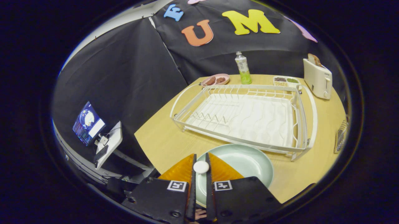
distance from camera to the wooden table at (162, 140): 35.5 cm
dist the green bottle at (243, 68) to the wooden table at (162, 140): 53.7 cm
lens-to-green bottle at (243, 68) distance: 43.3 cm
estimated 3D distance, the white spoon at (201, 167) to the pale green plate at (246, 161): 14.7 cm
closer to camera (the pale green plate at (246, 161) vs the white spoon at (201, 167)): the white spoon
